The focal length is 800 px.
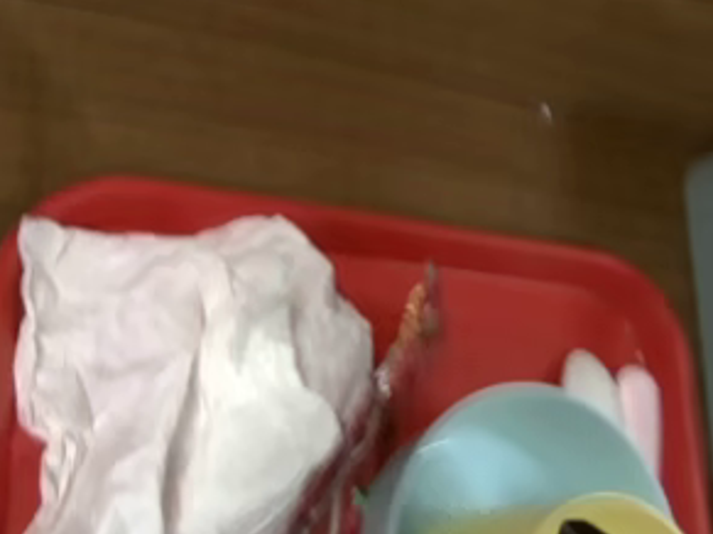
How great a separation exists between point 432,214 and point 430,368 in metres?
0.070

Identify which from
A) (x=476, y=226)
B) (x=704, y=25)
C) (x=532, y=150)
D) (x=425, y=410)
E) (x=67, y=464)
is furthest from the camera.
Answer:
(x=704, y=25)

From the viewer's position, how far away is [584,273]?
369 mm

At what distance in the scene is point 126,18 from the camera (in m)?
0.316

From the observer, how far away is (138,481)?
0.796 feet

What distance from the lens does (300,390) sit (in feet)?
0.877

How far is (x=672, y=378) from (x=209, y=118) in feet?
0.777

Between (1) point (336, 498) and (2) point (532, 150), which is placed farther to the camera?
(2) point (532, 150)

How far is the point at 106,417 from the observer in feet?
0.844

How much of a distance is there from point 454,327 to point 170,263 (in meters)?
0.127

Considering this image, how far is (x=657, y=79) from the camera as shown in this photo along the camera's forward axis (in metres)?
0.444

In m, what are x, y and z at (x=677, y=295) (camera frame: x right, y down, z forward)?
(0.156, 0.014, 0.407)

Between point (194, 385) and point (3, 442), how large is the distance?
0.065 meters

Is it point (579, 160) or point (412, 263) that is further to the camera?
point (579, 160)

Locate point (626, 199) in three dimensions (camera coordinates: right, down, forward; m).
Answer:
(0.131, -0.033, 0.408)

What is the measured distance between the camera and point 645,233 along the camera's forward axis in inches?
16.05

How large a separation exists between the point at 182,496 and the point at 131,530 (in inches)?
0.78

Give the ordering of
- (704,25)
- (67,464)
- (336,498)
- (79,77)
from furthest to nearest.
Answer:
1. (704,25)
2. (79,77)
3. (336,498)
4. (67,464)

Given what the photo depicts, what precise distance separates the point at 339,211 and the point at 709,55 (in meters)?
0.271

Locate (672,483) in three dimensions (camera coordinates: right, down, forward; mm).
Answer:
(137, 95, 361)

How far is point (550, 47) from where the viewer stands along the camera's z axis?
415mm

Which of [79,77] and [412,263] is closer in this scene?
[79,77]

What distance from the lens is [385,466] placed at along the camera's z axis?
29.0cm
